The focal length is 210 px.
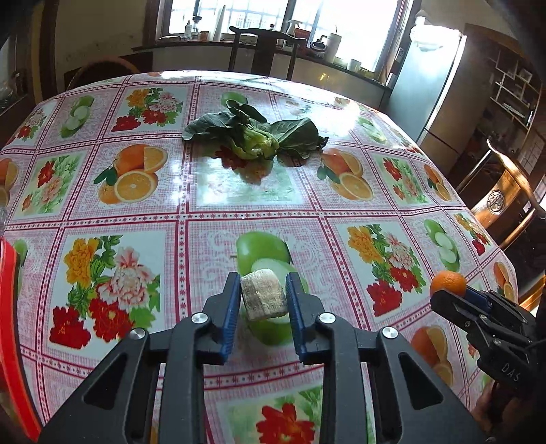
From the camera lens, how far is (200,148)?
21.6 cm

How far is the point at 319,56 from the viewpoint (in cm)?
108.1

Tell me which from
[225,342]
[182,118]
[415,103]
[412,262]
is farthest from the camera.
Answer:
[415,103]

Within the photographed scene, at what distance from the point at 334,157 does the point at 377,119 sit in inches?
9.44

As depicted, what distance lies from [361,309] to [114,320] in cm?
17.5

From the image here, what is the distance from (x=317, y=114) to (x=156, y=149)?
0.255 metres

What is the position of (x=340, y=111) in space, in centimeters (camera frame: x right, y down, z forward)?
(14.6, -21.1, 33.5)

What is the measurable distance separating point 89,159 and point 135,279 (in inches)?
6.69

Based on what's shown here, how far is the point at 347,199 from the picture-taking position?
0.218 metres

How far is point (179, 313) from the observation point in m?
0.115

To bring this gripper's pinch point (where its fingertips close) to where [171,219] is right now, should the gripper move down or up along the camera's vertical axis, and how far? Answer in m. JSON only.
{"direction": "up", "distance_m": 0.039}

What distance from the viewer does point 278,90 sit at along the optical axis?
0.314 metres

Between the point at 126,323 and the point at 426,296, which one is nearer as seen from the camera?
the point at 126,323

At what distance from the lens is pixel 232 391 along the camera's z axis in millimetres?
91

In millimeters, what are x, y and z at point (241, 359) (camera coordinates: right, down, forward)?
(-12, 80, 105)

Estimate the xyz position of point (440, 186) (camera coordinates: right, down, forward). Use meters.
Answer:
(0.348, -0.073, 0.298)

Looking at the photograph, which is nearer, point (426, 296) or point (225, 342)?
point (225, 342)

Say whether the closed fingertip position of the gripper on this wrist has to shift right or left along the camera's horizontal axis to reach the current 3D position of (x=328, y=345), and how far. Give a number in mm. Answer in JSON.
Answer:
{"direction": "right", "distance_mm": 25}

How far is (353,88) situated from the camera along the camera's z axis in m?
1.247

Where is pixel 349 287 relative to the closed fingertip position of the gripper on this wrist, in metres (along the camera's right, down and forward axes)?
(0.069, 0.015, 0.020)

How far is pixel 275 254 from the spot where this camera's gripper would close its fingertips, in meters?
0.031

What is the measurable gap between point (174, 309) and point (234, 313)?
0.166 ft

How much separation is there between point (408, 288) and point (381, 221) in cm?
8.3

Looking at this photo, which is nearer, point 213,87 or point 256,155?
point 256,155

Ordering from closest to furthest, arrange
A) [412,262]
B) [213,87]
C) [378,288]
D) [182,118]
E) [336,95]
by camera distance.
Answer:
[378,288] < [412,262] < [182,118] < [213,87] < [336,95]

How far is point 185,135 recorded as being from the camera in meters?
0.219

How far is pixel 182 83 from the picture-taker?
0.835ft
